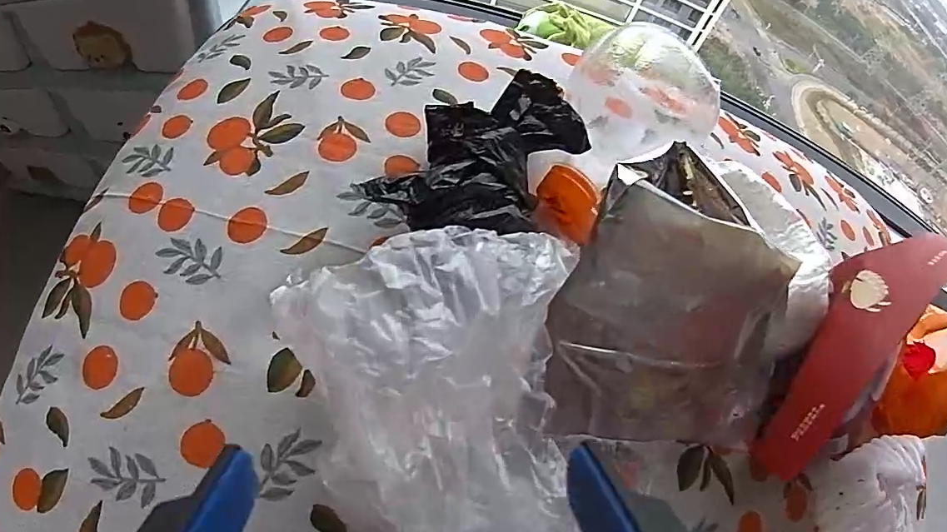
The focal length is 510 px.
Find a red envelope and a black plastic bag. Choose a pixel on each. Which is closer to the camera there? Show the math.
Red envelope: at (788, 442), depth ≈ 16.5 cm
Black plastic bag: at (473, 183), depth ≈ 21.9 cm
Depths: 16.5 < 21.9
Closer: red envelope
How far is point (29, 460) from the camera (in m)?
0.189
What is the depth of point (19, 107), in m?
0.631
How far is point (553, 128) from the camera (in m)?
0.228
